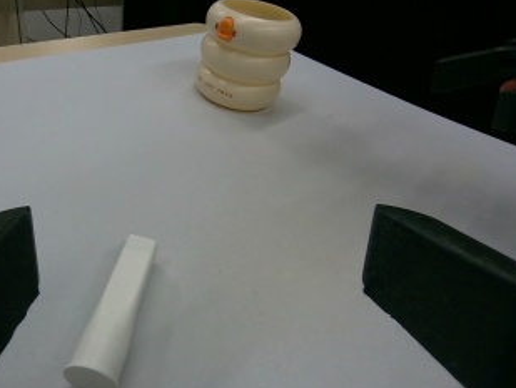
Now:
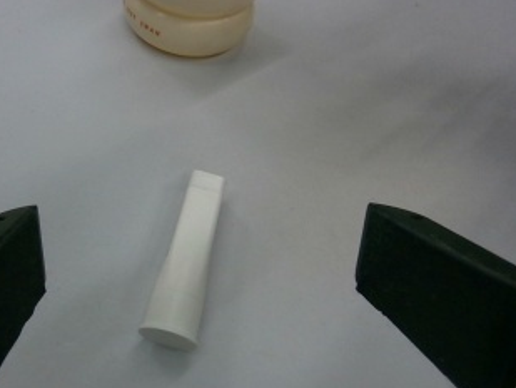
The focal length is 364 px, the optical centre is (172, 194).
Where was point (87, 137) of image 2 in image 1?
[41, 210]
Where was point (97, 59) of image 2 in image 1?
[59, 149]
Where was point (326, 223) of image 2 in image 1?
[250, 284]
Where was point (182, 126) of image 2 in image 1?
[127, 202]
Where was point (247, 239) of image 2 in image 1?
[178, 297]
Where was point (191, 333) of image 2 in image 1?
[113, 375]
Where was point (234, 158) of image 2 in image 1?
[171, 228]
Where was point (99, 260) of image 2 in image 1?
[38, 313]
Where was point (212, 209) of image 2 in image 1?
[143, 267]
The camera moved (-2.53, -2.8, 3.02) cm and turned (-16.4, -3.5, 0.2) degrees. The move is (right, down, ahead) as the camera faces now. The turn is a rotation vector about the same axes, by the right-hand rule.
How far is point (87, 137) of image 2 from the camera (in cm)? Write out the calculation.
In image 1: (41, 210)
Lens distortion: small
Without the rotation = (41, 210) rotated by (16.4, 3.5, -0.2) degrees = (62, 105)
Disparity in y = 105 - 137 = -32 px
Pixels from centre = 105 - 194 = -89 px
Depth = (focal length * move down - pixels from centre * move ahead) / disparity = (364 * (-2.8) - (-89) * 3.02) / (-32) = (-1019.2 - (-268.78)) / (-32) = -750.42 / (-32) = 23.5 cm
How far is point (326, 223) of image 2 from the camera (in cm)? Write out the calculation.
In image 1: (250, 284)
Lens distortion: small
Without the rotation = (250, 284) rotated by (16.4, 3.5, -0.2) degrees = (271, 178)
Disparity in x = 271 - 326 = -55 px
Pixels from centre = 271 - 172 = 99 px
Depth = (focal length * move right - pixels from centre * move ahead) / disparity = (364 * (-2.53) - 99 * 3.02) / (-55) = (-920.92 - 298.98) / (-55) = -1219.9 / (-55) = 22.2 cm
